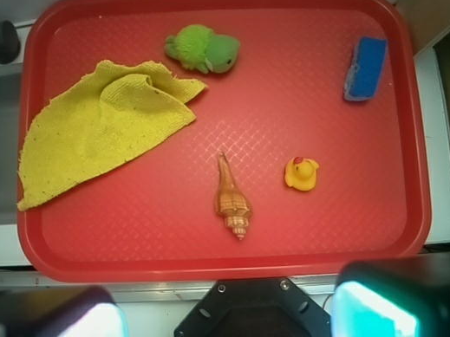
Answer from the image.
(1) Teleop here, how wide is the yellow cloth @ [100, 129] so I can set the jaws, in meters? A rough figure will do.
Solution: Around 0.09 m.
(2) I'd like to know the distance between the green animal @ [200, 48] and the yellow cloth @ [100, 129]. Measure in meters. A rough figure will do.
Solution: Around 0.13 m.
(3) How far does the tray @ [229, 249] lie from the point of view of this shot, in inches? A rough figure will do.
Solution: Around 11 in.
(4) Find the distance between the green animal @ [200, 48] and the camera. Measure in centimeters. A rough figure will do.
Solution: Around 27 cm.
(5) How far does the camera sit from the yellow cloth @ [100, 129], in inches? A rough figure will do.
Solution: Around 11 in.
